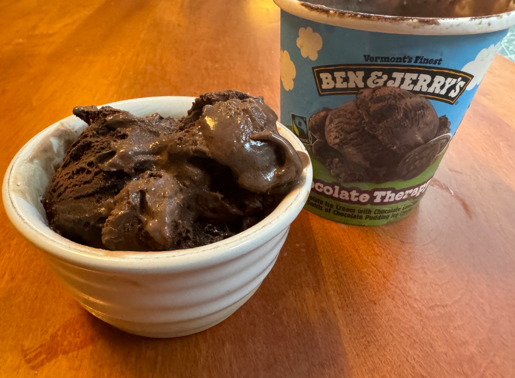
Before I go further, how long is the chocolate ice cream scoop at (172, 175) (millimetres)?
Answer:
90 mm.
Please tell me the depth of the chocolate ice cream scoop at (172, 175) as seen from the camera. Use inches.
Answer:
6.9 in.
